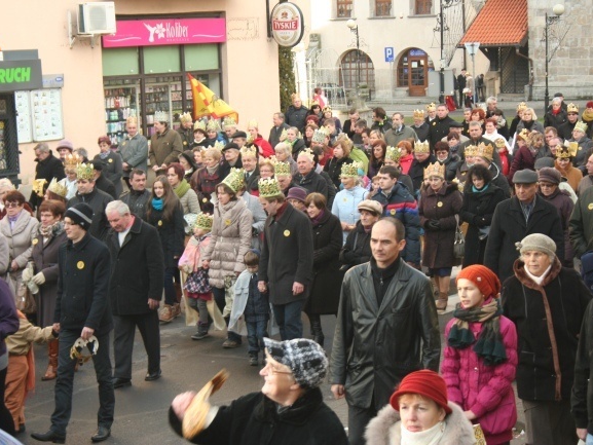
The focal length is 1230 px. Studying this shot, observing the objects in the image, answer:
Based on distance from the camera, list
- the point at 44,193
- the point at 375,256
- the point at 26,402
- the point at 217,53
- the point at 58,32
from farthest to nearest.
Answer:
the point at 217,53
the point at 58,32
the point at 44,193
the point at 26,402
the point at 375,256

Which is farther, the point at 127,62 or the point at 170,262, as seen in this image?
the point at 127,62

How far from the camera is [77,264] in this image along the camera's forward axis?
10.0 m

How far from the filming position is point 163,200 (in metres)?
13.9

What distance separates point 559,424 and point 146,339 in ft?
15.1

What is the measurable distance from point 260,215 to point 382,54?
162 feet

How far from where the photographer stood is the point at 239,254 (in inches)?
498

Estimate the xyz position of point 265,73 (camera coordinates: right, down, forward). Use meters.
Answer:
(-0.73, -3.52, 29.13)

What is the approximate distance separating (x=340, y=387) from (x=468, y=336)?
0.86 meters

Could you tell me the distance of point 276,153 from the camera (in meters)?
16.4

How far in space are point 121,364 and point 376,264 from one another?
4432 mm

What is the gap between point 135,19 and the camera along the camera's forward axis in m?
26.2

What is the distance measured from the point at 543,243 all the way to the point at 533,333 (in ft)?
1.97

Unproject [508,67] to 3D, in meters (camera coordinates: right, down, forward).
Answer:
(9.47, -6.94, 55.07)

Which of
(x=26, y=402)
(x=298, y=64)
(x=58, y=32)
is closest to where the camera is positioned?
(x=26, y=402)

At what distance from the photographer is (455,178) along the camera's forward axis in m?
16.9

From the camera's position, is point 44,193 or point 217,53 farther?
point 217,53

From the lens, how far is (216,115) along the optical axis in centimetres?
2447

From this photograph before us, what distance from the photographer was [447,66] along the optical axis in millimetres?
59016

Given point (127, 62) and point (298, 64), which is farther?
point (298, 64)

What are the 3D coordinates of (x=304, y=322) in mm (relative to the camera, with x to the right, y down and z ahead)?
(94, 1142, 14117)

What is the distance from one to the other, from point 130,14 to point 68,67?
2.44 m

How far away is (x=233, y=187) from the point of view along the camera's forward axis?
1298cm
